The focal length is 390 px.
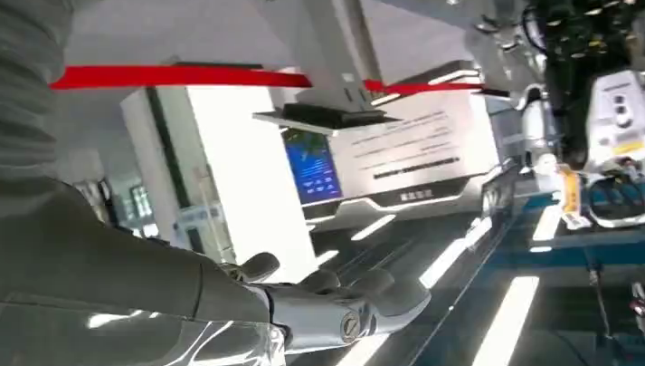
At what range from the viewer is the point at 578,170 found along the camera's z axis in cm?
171.2

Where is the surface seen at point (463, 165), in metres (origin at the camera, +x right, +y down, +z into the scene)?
(2.667, -0.334, 7.392)

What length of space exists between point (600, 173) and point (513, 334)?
1.592 m

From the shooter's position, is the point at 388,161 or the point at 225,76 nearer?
the point at 225,76

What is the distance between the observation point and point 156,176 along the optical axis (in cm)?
366.7

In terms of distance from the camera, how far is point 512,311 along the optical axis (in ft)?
10.182

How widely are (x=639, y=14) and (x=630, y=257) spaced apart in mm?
2899

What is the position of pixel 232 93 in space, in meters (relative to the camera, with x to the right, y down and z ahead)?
(-0.831, -0.819, 3.585)

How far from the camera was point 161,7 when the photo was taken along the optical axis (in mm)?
2258

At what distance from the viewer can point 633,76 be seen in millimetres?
1560

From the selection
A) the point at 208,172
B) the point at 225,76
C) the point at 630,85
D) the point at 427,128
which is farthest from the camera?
the point at 427,128

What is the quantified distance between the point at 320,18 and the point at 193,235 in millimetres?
2716

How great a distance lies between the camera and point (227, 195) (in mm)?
3297

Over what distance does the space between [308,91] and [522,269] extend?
12.903 feet

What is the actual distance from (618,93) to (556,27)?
37.4cm

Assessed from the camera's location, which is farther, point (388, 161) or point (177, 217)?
point (388, 161)

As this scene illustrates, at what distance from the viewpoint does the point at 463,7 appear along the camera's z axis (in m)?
3.711

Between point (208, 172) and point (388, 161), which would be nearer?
point (208, 172)

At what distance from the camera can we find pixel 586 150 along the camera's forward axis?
1.646 metres

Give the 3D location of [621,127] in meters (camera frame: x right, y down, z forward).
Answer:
(1.223, -0.228, 1.586)

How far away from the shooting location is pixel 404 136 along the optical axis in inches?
312.37

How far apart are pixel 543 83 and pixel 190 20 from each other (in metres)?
2.107

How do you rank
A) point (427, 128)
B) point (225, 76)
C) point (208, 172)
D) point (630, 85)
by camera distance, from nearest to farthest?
1. point (225, 76)
2. point (630, 85)
3. point (208, 172)
4. point (427, 128)
